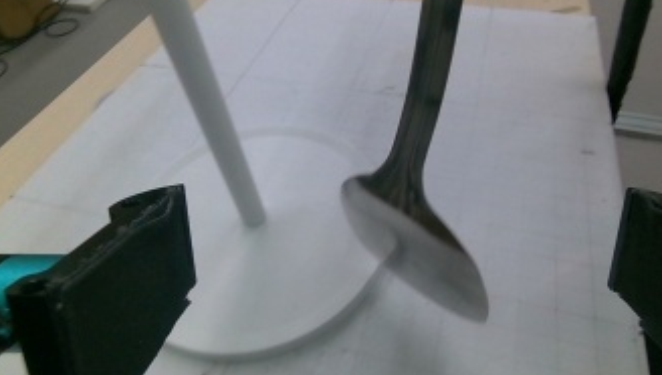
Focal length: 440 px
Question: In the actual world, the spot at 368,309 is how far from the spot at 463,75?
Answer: Around 10.8 inches.

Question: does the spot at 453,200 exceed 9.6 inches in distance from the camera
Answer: Yep.

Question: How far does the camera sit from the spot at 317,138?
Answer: Around 15.4 inches.

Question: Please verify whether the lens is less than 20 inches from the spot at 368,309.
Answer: Yep.

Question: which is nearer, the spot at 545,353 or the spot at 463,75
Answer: The spot at 545,353.

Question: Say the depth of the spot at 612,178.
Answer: Around 13.4 inches.

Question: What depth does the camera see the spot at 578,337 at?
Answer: Around 10.5 inches.

